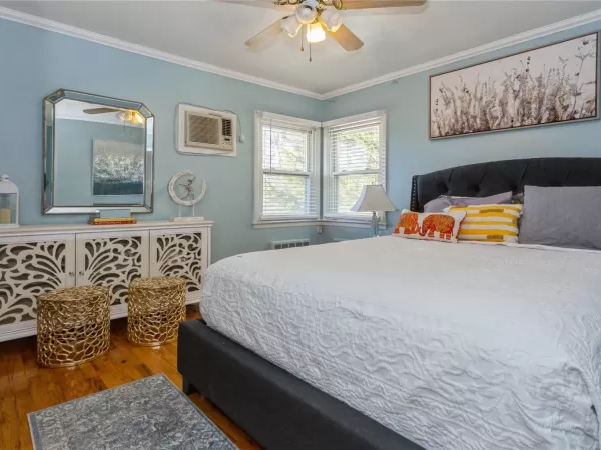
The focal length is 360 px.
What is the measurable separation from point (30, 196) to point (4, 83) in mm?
814

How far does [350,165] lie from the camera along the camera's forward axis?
424cm

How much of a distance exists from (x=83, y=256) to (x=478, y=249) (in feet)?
8.89

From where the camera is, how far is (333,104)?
446 centimetres

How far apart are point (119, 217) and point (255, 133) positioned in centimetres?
166

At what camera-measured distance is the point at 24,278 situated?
2.56 meters

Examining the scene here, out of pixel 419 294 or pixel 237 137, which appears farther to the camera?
pixel 237 137

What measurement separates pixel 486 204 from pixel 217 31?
2.47 metres

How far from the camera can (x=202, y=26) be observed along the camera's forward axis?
9.25 feet

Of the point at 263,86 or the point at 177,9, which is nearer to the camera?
the point at 177,9

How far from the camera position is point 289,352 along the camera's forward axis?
1.35 m

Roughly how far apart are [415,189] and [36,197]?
3.17 metres

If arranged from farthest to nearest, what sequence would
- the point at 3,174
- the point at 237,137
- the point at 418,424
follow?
the point at 237,137 → the point at 3,174 → the point at 418,424

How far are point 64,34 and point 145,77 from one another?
2.01ft

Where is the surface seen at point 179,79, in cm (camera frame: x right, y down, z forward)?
(-113, -137, 348)

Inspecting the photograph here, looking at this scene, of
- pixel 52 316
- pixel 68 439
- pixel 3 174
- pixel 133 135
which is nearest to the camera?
pixel 68 439

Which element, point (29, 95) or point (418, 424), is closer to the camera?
point (418, 424)

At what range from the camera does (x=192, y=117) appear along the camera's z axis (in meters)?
3.52

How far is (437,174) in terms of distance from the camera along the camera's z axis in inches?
128

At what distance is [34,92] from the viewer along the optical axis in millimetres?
2837

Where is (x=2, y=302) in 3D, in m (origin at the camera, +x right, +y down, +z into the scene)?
(-1.92, 0.50, 2.48)

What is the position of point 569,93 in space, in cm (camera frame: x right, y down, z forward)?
(198, -97, 251)

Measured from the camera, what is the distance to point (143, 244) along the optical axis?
2998 mm
